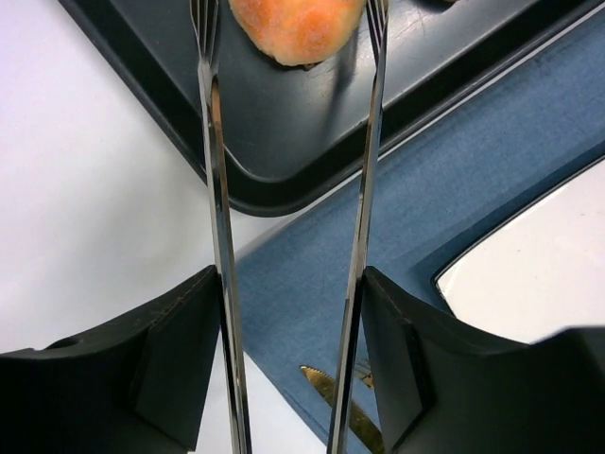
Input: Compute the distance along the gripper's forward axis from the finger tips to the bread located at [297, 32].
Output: In the pointing direction, the distance still to close between the jaws and the bread located at [297, 32] is 94 mm.
